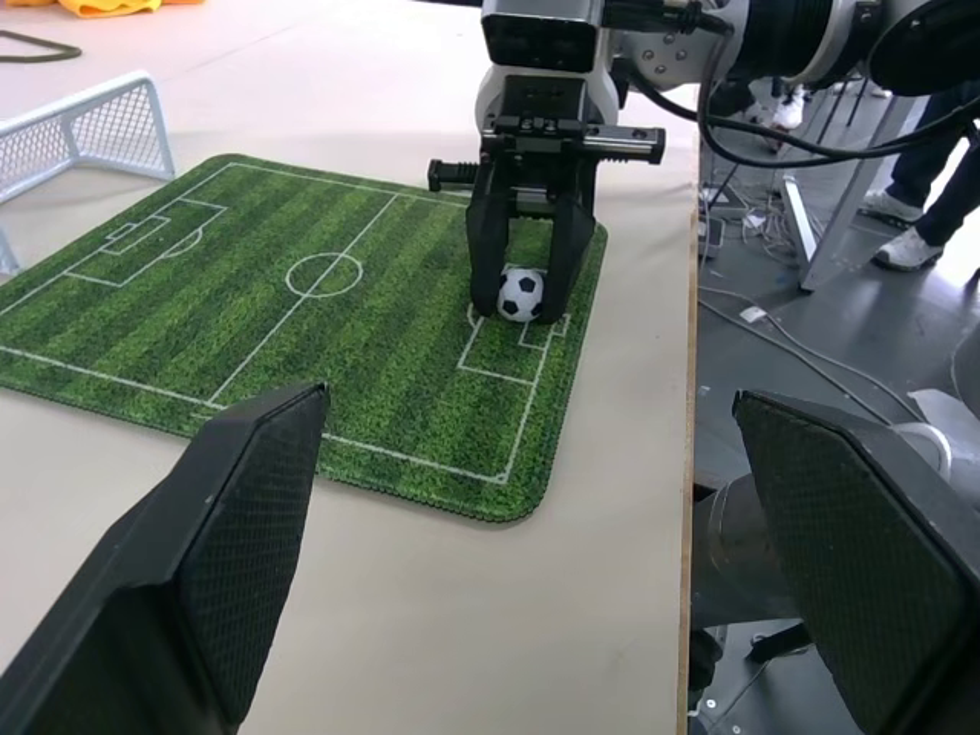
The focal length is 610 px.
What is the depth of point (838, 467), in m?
0.07
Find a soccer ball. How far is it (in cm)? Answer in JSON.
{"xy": [522, 284], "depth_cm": 24.0}
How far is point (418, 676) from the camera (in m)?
0.14
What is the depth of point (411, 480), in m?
0.18
